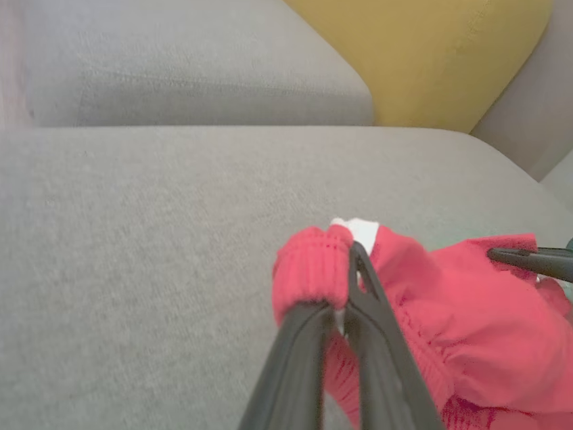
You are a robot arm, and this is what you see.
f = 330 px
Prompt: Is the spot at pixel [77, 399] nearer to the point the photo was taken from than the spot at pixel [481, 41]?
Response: Yes

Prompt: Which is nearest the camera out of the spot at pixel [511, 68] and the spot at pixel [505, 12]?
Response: spot at pixel [505, 12]

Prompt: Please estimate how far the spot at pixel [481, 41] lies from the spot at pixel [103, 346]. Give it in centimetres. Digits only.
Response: 76.8

